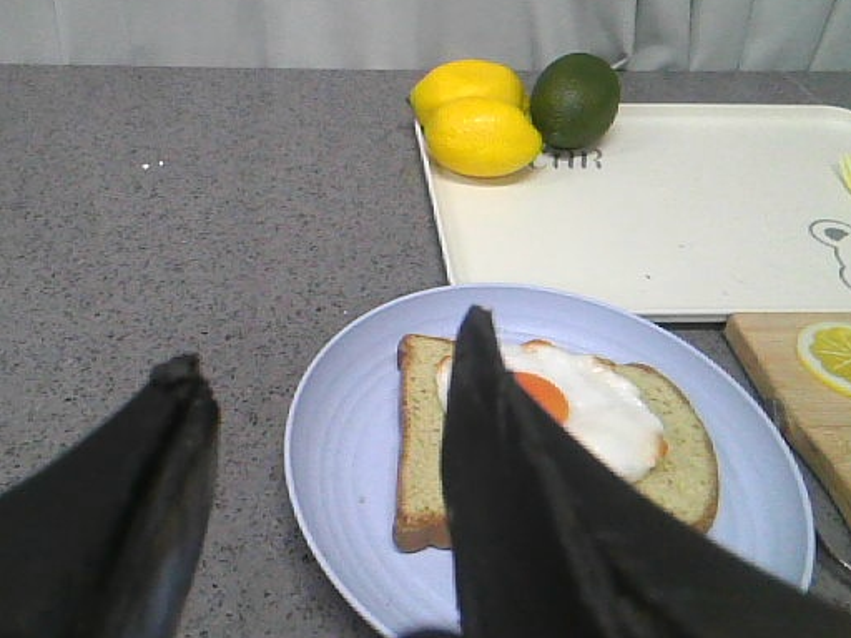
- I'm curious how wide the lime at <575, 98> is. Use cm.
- About 6.5 centimeters.
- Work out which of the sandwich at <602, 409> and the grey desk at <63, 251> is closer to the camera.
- The sandwich.
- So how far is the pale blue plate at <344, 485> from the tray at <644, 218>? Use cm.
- About 31.3 centimeters.
